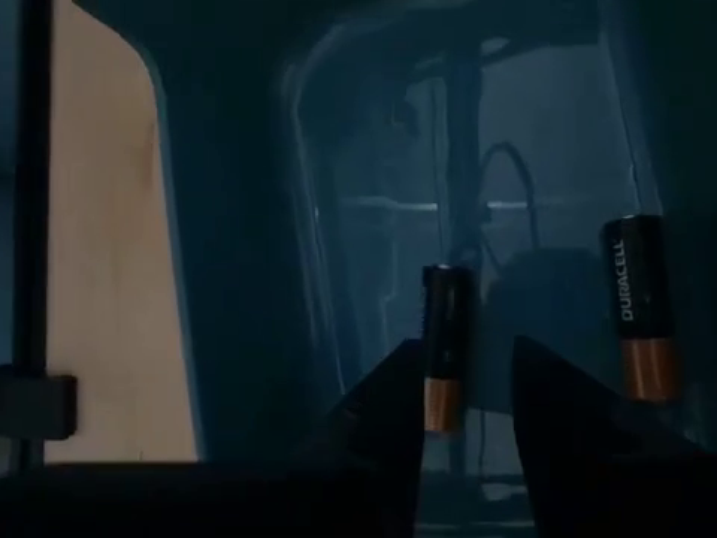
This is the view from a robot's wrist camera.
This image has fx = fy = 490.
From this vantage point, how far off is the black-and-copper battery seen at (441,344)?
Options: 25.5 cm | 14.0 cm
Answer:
14.0 cm
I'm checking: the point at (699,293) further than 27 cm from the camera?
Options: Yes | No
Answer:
No
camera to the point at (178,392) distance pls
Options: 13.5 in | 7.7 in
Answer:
7.7 in
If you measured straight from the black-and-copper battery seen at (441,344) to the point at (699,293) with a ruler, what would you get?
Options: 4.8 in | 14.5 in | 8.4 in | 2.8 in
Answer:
2.8 in
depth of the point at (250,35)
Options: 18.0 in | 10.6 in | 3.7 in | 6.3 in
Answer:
6.3 in
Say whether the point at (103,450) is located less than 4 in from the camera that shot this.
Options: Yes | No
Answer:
No
